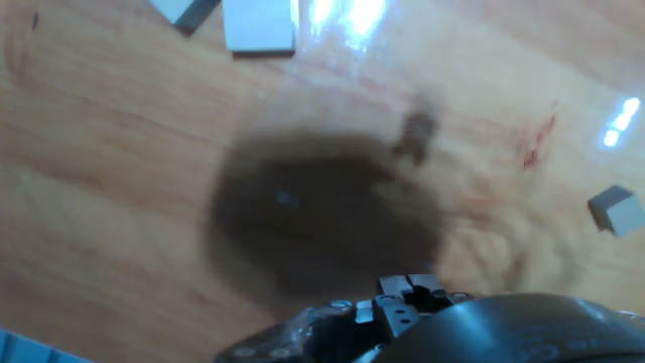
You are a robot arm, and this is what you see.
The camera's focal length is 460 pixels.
Depth reading at the spot at pixel (139, 131)? 16.0 in
Of the spot at pixel (136, 21) and the spot at pixel (204, 341), which has the smaller depth? The spot at pixel (136, 21)
From this vantage point, how far off is the spot at pixel (353, 212)? 16.9 in
What's the depth of the spot at pixel (226, 85) in this frame? 15.6 in
Compute the norm of the vector from the spot at pixel (204, 341) to the spot at pixel (377, 199). 8.9 in
